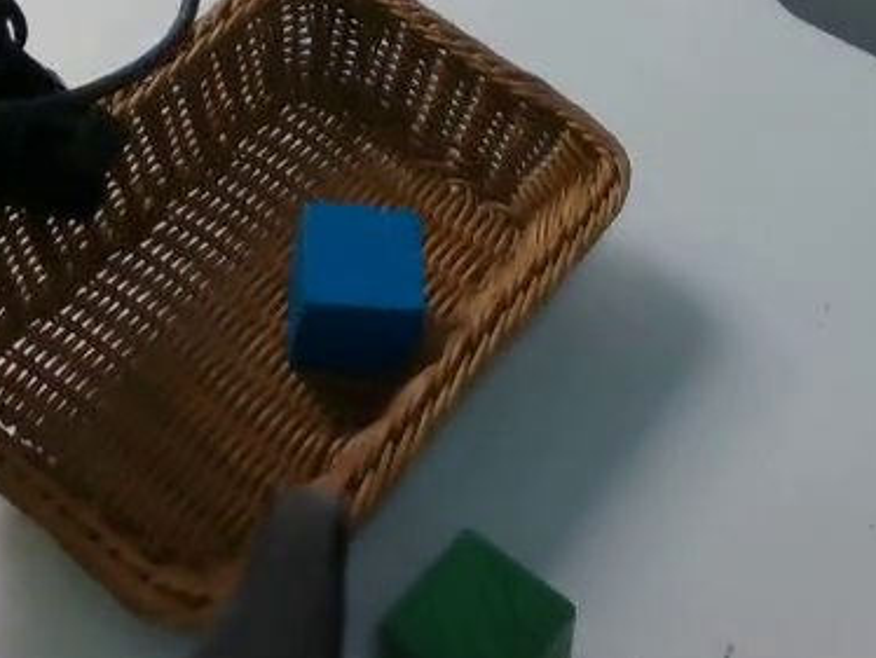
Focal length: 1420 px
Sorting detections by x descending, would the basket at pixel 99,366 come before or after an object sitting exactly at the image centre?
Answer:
After.
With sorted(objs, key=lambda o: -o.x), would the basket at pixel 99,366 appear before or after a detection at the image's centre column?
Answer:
After.
